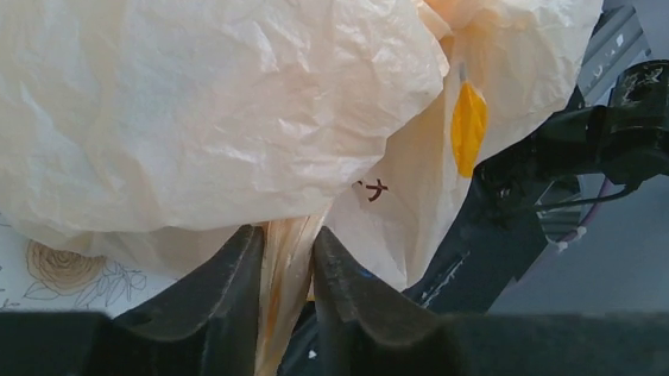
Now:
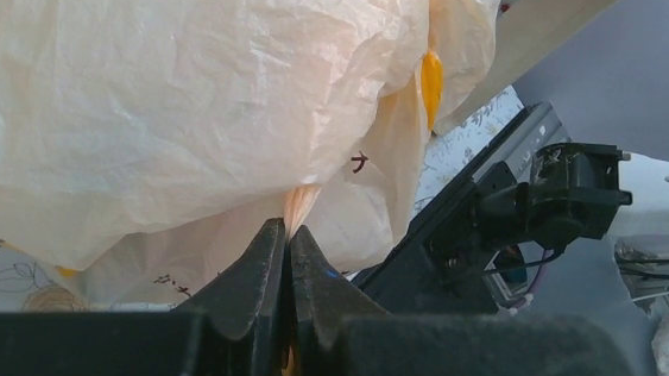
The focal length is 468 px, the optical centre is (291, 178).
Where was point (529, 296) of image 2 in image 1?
[581, 230]
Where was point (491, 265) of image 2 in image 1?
[544, 197]
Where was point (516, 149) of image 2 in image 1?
[588, 61]
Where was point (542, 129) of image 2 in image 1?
[619, 39]
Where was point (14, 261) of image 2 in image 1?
hidden
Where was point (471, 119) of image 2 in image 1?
hidden
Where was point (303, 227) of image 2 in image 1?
moved
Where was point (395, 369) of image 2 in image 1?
on the gripper
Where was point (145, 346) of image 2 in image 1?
on the gripper
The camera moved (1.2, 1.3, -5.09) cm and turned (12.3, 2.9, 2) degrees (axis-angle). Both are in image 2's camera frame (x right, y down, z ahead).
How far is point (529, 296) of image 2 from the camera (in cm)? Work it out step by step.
In image 1: (581, 230)
Lens distortion: small
With the camera's turn undone = (581, 230) rotated by (-12.3, -2.9, -2) degrees = (565, 322)
Parallax in x = 565 - 529 = 36 px
Pixels from centre = 565 - 291 = 274 px
Depth = (focal length * move right - pixels from centre * move ahead) / parallax = (468 * 1.2 - 274 * (-5.09)) / 36 = (561.6 - (-1394.66)) / 36 = 1956.26 / 36 = 54.3 cm
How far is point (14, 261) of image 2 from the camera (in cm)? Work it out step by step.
In image 1: hidden, so can't triangulate
Estimated depth ≈ 27.6 cm
